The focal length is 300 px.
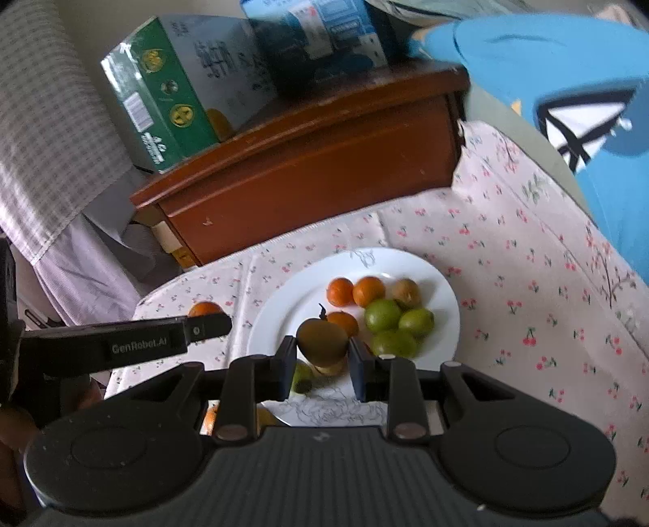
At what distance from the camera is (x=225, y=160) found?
34.4 cm

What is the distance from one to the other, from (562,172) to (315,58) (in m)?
0.471

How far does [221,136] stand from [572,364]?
1.416ft

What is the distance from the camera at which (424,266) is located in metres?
0.284

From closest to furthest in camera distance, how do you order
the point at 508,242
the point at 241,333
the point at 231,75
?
1. the point at 508,242
2. the point at 241,333
3. the point at 231,75

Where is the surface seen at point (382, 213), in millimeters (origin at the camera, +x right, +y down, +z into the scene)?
(81, -79, 389)

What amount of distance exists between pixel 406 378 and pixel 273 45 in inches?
24.12

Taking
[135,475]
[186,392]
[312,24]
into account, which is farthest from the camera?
[312,24]

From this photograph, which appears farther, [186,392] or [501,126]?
[501,126]

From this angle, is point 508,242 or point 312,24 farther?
point 312,24

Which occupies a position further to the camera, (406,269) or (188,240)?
(188,240)

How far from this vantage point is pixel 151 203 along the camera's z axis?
1.262ft

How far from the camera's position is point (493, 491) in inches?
1.40

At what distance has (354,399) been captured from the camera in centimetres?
22.1

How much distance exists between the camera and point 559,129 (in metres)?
0.148

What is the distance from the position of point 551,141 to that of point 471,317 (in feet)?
0.541

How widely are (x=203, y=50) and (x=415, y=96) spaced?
28.3 cm

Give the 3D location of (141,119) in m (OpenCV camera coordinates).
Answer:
(-0.235, -0.201, 0.306)

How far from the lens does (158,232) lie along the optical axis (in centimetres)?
57.7

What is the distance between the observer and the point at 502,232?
0.284 m

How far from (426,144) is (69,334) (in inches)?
15.77

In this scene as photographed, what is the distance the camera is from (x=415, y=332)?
23.1cm

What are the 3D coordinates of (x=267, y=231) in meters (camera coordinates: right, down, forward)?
(-0.078, -0.061, 0.437)
